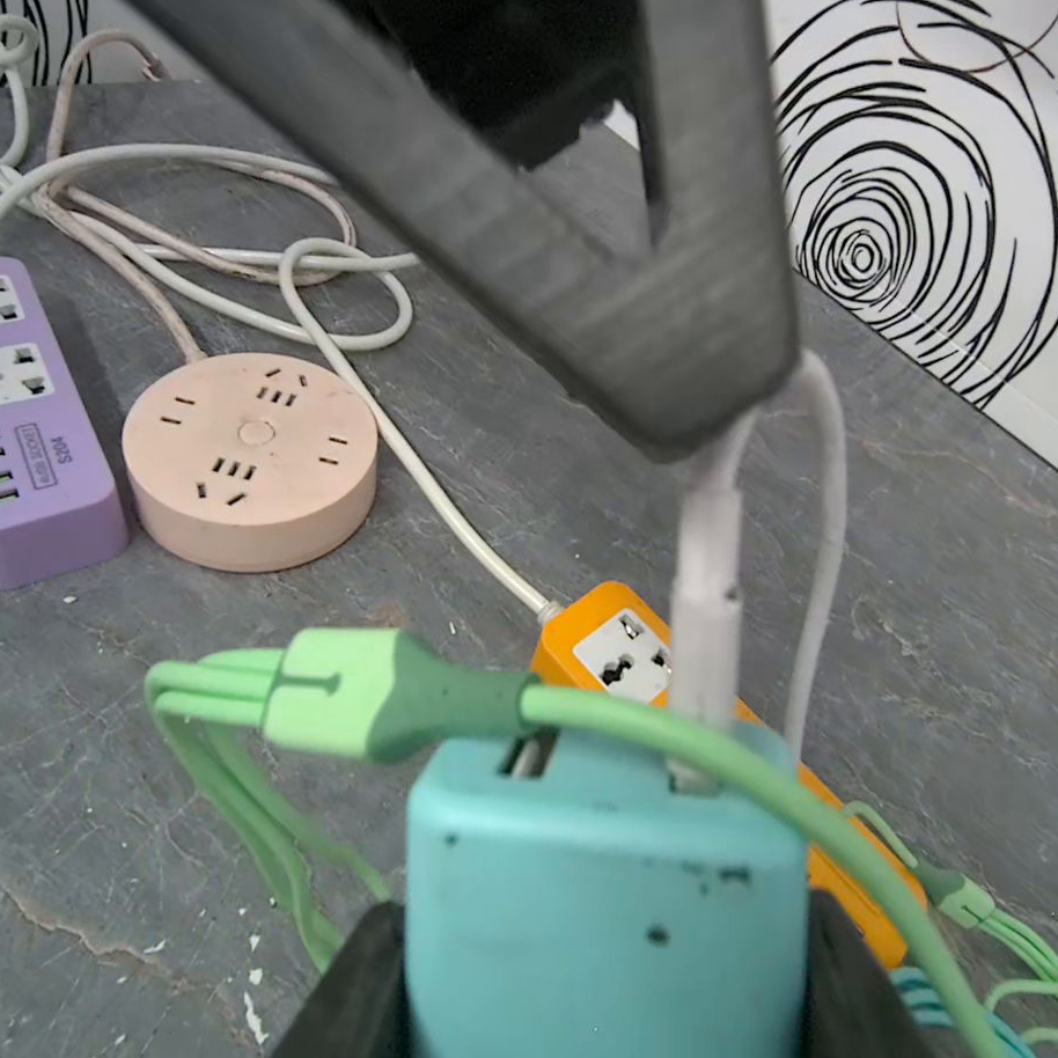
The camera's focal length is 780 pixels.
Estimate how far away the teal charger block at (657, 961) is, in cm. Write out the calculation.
Actual span ≈ 3.8 cm
Edges: (405, 961), (806, 961)
Span in pixels = 806 - 405 = 401 px
Distance from the camera = focal length · actual span / span in pixels = 780 · 3.8 / 401 = 7.4 cm
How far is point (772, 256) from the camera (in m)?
0.064
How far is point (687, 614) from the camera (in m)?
0.077
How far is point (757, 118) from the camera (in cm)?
6.2
